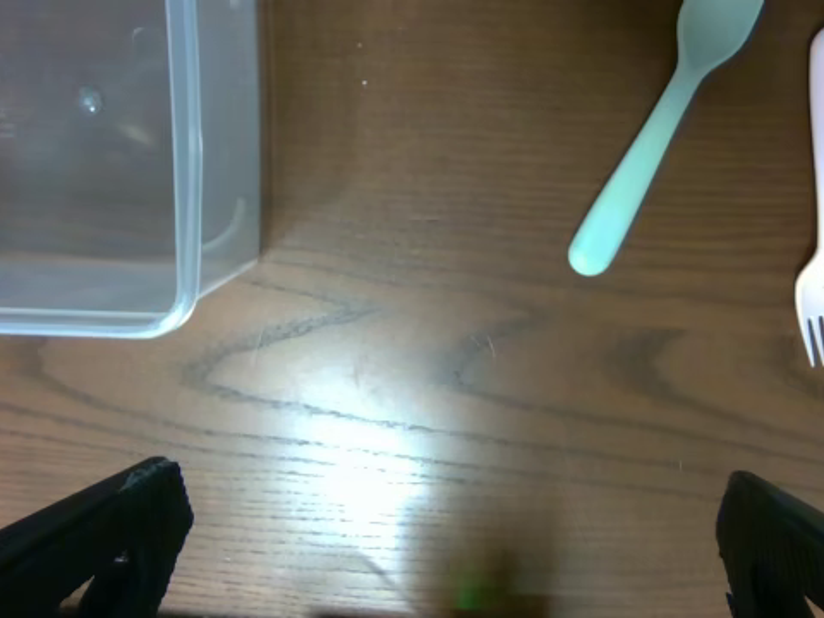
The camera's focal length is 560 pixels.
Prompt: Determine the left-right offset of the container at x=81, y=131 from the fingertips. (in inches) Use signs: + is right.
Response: -7.3

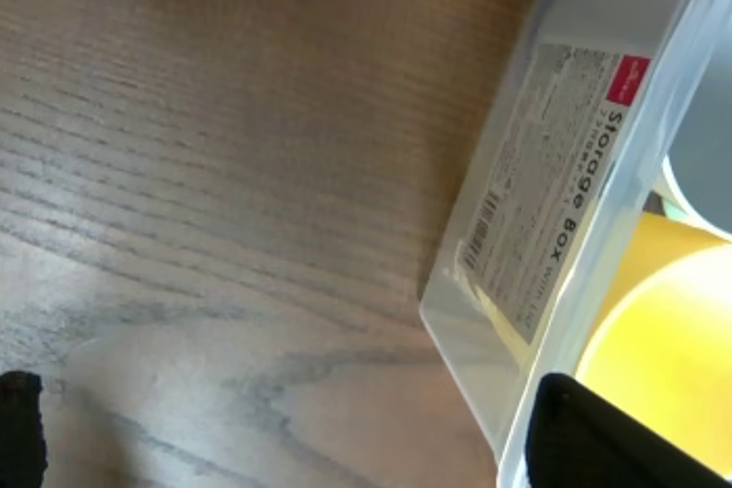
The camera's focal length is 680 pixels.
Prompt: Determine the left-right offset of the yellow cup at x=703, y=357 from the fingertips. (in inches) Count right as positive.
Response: 5.1

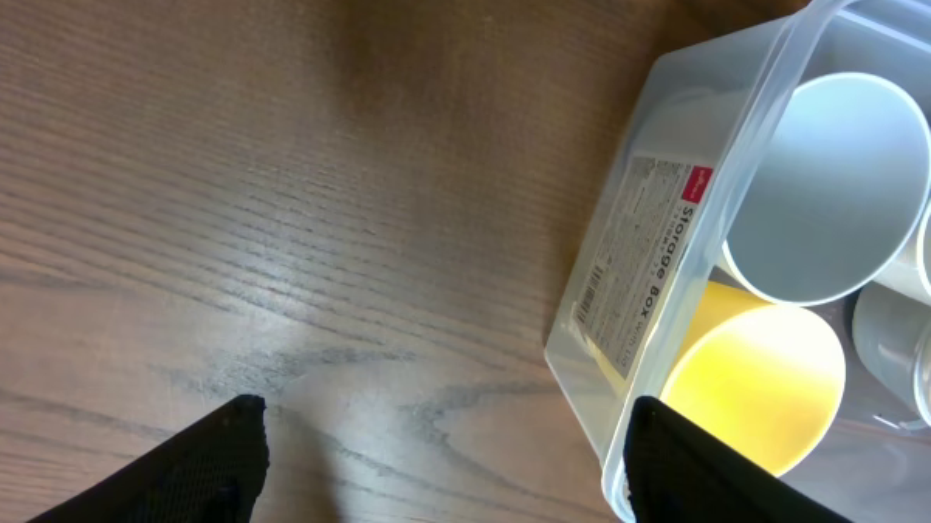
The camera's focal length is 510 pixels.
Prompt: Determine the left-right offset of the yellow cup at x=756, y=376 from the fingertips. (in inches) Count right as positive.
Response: 5.1

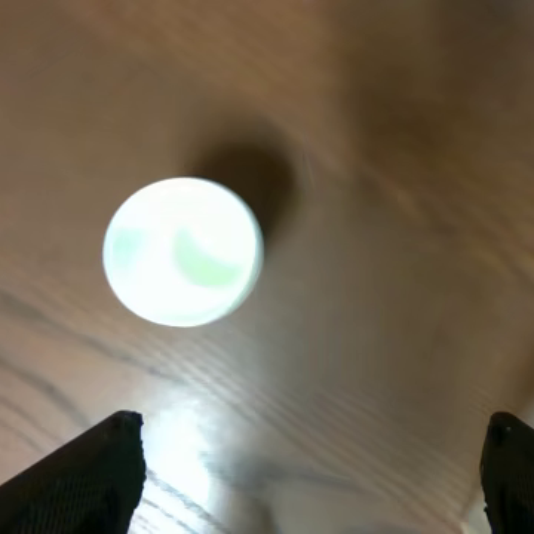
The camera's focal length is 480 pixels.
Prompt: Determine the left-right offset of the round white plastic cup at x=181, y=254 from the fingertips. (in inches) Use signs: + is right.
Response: -3.2

